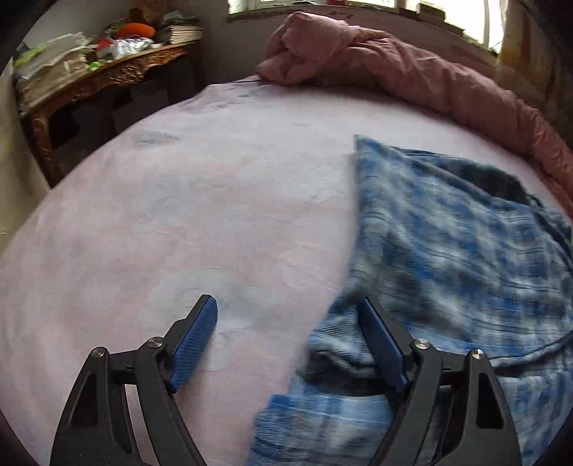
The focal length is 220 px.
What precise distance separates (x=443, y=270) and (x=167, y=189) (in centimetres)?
22.9

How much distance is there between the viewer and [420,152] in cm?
20.7

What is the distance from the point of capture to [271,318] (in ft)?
0.347

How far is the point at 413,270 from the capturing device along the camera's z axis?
0.110 metres

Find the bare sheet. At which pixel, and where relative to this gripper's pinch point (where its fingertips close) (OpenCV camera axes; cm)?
(179,215), offset (-8.1, -5.4, 2.4)

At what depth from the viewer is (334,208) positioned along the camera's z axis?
0.159 meters

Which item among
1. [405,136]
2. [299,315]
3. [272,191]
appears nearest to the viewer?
[299,315]

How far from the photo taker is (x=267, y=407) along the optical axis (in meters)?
0.074

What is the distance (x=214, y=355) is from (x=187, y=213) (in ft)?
0.354

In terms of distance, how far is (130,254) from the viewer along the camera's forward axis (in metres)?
0.129

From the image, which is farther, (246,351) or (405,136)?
(405,136)

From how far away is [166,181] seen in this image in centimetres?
18.7

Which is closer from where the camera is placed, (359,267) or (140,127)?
(359,267)

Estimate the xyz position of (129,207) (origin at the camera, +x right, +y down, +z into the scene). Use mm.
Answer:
(-142, -30, 164)

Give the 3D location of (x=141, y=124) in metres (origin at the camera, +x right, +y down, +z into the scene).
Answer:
(-0.291, -0.234, 0.332)

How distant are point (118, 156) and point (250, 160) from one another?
0.230 m

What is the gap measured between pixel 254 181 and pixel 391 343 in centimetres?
15.7

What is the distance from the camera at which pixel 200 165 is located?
0.667 ft

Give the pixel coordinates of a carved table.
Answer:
[107,75]
